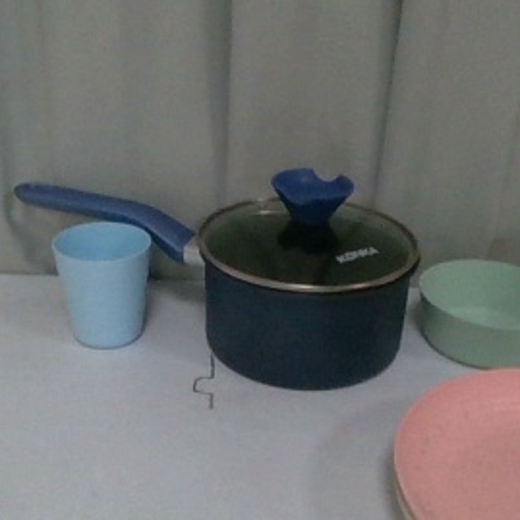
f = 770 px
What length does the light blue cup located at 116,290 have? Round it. I'd guess 4 inches.
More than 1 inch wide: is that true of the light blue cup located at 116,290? Yes
